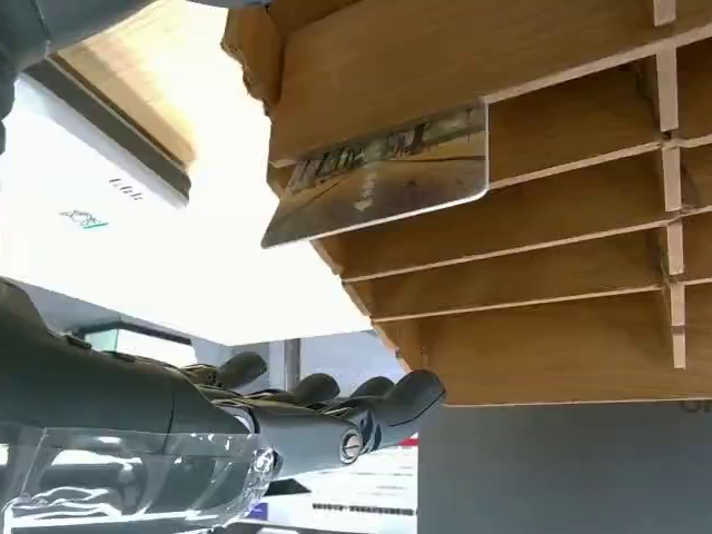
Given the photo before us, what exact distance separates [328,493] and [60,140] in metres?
7.630

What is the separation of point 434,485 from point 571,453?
8.9cm

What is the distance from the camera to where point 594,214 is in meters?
0.150

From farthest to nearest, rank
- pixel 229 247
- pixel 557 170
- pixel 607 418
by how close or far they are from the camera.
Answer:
pixel 229 247
pixel 607 418
pixel 557 170

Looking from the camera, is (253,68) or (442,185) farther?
(253,68)

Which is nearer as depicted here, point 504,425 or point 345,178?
point 345,178

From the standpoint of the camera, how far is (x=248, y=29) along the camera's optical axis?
14.9cm

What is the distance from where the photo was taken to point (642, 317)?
0.207 metres

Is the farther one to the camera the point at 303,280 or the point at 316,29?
the point at 303,280

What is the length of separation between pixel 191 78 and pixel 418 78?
0.140 meters

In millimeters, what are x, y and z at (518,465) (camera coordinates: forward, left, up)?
(310, -102, -126)

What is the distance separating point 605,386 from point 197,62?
0.744 feet

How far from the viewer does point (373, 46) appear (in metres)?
0.145

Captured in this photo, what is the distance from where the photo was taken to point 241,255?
1.381ft

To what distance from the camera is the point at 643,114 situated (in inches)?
5.04

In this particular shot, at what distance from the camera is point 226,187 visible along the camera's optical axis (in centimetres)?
31.6

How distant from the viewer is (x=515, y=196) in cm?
16.4

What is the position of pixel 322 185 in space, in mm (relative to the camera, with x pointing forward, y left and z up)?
(129, 9, 22)

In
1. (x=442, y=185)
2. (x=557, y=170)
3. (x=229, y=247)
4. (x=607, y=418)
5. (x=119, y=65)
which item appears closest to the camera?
(x=442, y=185)

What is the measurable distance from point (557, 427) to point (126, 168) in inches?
11.64

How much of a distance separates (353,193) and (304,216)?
0.044 feet

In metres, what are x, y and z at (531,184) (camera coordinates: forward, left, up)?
(0.163, -0.057, 0.027)

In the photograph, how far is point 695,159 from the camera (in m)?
0.141
